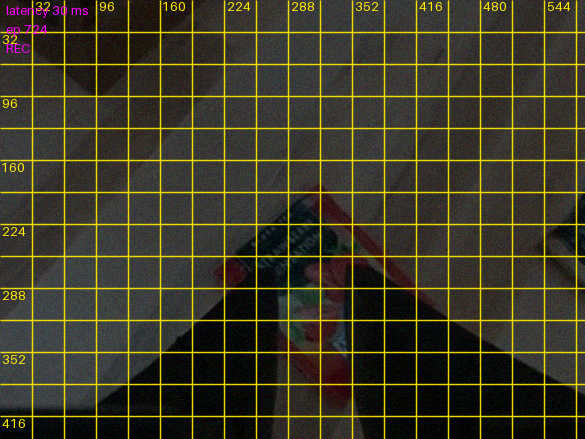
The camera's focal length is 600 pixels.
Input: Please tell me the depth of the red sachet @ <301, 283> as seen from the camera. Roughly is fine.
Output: 26 centimetres
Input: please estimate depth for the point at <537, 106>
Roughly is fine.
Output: 33 centimetres
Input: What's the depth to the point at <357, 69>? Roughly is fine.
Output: 31 centimetres
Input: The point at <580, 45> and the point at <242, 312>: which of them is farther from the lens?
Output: the point at <580, 45>
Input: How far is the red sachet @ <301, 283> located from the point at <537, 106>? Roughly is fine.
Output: 17 centimetres
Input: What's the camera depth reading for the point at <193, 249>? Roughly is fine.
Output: 26 centimetres
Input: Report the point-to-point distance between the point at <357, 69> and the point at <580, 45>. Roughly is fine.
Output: 14 centimetres
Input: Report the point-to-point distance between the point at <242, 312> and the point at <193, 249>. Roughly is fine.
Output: 17 centimetres
